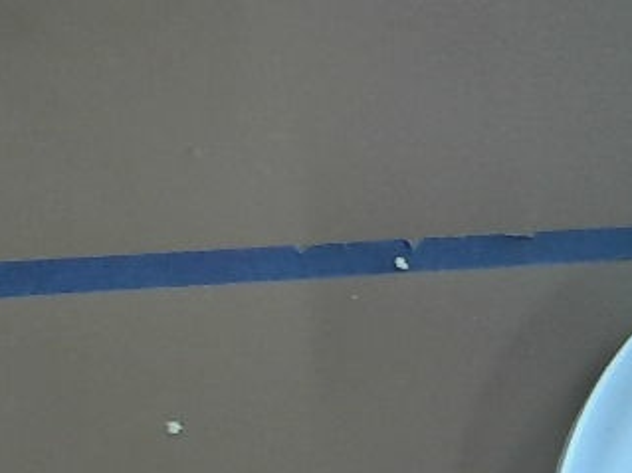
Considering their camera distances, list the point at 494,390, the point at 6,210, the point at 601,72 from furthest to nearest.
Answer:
the point at 601,72
the point at 494,390
the point at 6,210

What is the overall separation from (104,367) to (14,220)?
47 millimetres

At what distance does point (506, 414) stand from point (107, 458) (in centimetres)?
11.1

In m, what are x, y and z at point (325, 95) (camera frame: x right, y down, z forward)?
(0.003, -0.041, 0.268)

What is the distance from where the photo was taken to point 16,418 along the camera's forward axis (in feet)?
0.78

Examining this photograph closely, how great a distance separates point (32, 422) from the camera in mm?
238

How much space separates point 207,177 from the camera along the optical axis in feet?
0.84

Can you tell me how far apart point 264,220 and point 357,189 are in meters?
0.03

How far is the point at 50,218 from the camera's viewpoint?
246mm

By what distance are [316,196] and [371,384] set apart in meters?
0.06

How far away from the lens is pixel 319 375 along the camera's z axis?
25.6 cm

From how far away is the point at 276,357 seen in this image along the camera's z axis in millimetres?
254

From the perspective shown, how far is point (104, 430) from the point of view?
0.793 feet

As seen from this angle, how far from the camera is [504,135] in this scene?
0.28 m

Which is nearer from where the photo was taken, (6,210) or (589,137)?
(6,210)

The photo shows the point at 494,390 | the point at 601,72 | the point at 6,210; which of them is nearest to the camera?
the point at 6,210

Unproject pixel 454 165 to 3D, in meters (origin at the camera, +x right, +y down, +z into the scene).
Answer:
(0.040, -0.021, 0.273)

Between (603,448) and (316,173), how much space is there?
11.0 cm

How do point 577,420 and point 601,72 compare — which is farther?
point 601,72

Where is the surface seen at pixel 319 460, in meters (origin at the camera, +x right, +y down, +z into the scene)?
(0.001, 0.061, 0.252)

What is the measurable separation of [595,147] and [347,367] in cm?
10.1

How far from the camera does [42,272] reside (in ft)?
0.80

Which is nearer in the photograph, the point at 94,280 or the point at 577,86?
the point at 94,280
